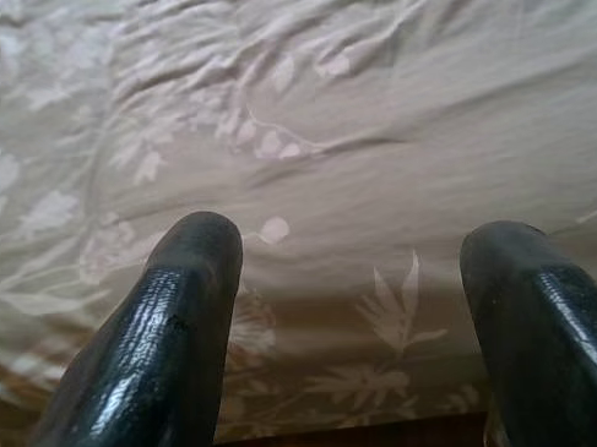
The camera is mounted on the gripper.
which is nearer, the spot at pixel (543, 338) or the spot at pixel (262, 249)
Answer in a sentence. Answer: That would be the spot at pixel (543, 338).
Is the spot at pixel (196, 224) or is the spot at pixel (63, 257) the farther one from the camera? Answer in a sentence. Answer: It would be the spot at pixel (63, 257).
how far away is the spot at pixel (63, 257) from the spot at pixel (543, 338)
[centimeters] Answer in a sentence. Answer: They're about 40.8 cm apart.
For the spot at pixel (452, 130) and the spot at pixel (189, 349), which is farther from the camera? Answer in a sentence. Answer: The spot at pixel (452, 130) is farther.
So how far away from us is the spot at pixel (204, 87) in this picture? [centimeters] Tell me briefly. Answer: Approximately 43.4 cm.
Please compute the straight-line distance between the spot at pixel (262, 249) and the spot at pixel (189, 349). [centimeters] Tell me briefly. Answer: approx 27.9 cm
